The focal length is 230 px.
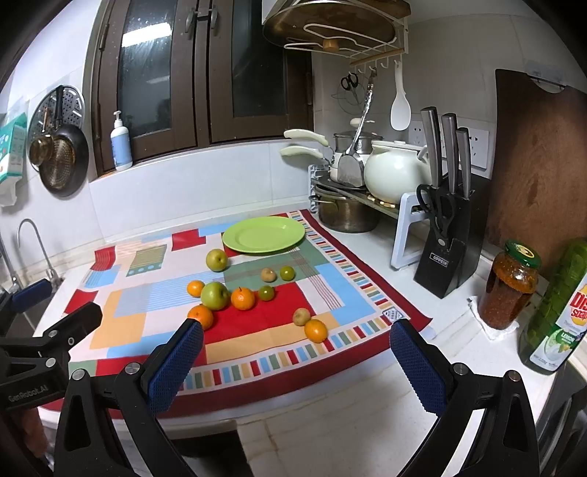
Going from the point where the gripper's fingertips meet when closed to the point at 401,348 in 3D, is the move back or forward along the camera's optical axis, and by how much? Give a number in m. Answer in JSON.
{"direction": "back", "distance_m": 0.037}

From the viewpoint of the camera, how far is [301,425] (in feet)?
0.651

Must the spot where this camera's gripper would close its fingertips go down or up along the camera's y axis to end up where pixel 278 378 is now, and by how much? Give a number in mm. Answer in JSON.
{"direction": "down", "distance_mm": 125}

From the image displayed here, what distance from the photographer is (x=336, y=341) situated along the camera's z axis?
30.8 centimetres

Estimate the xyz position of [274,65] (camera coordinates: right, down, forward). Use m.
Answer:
(-0.075, -0.626, 0.565)

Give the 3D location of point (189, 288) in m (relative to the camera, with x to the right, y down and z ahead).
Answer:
(-0.204, 0.070, 0.389)

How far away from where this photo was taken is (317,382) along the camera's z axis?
249 millimetres

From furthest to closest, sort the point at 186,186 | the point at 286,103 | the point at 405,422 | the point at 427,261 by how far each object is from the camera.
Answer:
the point at 286,103 → the point at 186,186 → the point at 427,261 → the point at 405,422

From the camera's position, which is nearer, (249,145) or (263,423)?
(263,423)

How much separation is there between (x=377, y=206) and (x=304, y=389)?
0.373 meters

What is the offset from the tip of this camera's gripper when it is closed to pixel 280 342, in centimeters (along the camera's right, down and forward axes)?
(-2.4, 9.5, 17.8)

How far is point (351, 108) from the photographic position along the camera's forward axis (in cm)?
59.1

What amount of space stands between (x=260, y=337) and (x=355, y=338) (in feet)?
0.464

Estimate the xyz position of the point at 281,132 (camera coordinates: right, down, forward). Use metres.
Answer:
(-0.051, -0.404, 0.689)

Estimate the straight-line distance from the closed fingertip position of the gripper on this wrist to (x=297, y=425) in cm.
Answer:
17.2

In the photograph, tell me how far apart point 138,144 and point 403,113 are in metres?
0.753

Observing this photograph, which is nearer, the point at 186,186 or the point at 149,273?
the point at 149,273

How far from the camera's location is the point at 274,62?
0.559 meters

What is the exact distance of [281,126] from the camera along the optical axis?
677 millimetres

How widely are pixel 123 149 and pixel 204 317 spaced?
0.560 metres

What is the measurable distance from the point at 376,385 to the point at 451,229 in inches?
10.96

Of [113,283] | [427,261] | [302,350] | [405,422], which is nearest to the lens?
[405,422]

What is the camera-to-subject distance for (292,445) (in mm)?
176

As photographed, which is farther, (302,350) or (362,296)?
(362,296)

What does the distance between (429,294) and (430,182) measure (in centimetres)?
22.9

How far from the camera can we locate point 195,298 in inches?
15.55

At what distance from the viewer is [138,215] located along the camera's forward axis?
1.840 ft
